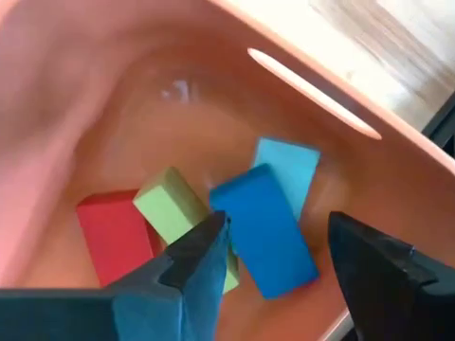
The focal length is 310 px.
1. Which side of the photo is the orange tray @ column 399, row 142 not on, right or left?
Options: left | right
left
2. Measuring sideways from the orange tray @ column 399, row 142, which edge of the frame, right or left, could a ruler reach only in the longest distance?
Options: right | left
left
